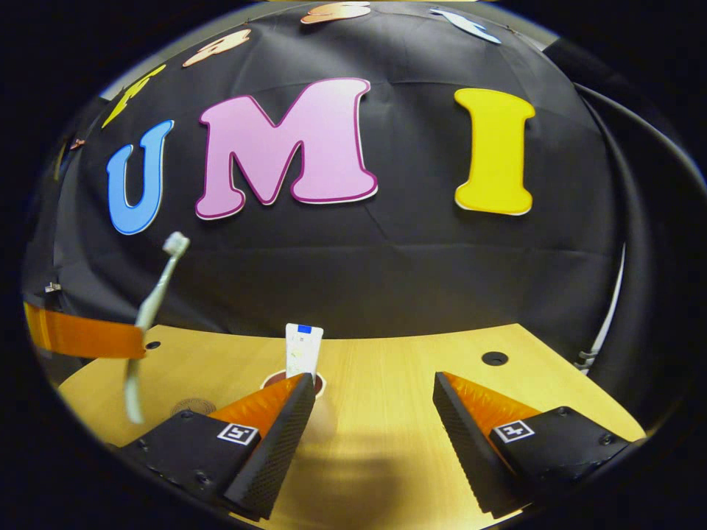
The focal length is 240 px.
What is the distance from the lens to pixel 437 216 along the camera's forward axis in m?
0.415

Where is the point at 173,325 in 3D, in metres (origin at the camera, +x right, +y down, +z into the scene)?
(-0.591, 0.214, 0.579)

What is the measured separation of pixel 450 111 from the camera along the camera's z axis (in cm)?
33.7

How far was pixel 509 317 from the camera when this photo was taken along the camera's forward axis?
472 millimetres

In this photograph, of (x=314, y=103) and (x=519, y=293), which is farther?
(x=519, y=293)

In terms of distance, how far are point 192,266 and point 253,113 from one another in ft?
1.335

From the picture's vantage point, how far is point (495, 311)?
471 mm

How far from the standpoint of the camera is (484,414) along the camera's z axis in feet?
0.249

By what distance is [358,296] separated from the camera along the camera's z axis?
48.1 centimetres

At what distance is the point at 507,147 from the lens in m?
0.333

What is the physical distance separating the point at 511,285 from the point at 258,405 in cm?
53.5

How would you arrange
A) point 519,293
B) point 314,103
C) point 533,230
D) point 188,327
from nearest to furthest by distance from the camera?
point 314,103 < point 533,230 < point 519,293 < point 188,327

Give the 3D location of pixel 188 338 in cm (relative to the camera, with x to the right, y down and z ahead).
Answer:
(-47.7, 23.2, 52.6)

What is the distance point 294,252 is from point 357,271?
13.0 centimetres

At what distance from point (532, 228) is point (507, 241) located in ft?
0.236

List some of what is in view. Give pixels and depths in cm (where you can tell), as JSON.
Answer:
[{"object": "toothpaste", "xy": [303, 350], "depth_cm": 26.4}, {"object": "toothbrush", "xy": [150, 313]}, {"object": "cup", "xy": [319, 383]}, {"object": "coaster", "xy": [193, 405]}]

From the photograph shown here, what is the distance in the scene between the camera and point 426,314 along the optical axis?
0.486 m

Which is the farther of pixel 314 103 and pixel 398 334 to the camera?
pixel 398 334
